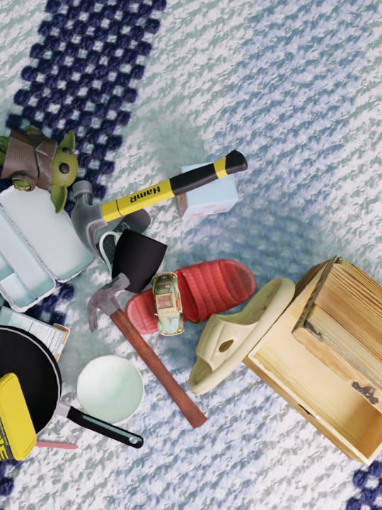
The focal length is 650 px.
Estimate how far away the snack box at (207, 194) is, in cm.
117.9
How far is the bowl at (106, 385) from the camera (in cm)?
113.0
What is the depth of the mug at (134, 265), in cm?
116.1
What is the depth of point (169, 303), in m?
1.099
